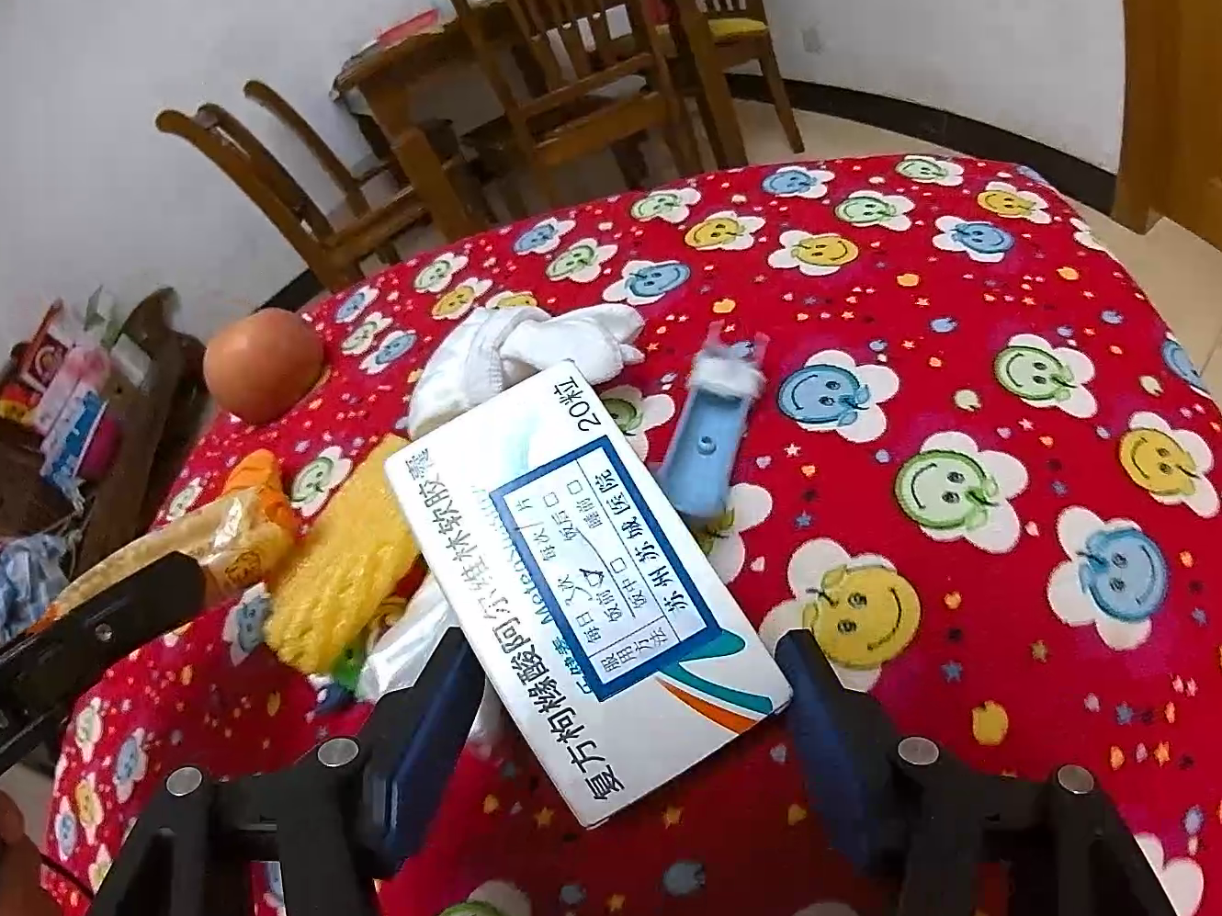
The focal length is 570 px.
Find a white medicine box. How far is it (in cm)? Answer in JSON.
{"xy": [591, 589], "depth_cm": 10.8}
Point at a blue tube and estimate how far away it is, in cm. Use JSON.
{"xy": [711, 441], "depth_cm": 16.0}
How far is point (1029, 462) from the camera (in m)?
0.129
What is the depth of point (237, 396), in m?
0.270
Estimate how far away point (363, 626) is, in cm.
13.8
